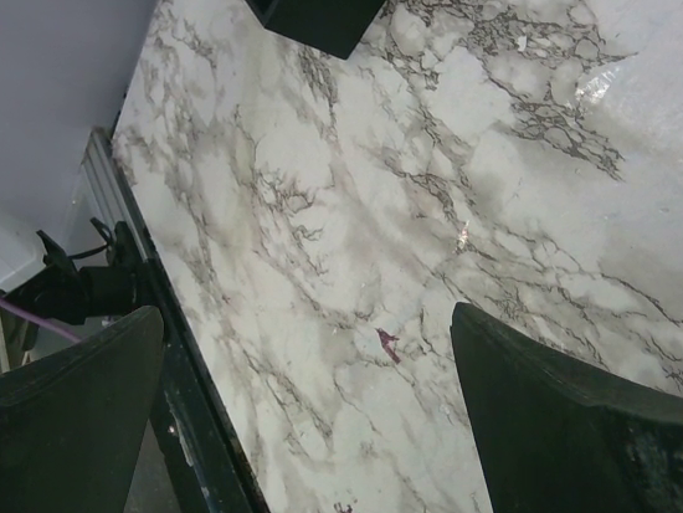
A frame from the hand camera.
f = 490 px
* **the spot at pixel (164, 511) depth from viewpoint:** 562 mm
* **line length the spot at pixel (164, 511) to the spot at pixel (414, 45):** 561 mm
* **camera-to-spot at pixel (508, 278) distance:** 272 mm
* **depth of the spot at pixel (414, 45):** 316 mm
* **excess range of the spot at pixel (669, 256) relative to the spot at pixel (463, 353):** 85 mm
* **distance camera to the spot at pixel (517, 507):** 100 mm
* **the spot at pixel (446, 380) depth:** 300 mm
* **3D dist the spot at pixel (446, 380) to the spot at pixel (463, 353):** 175 mm
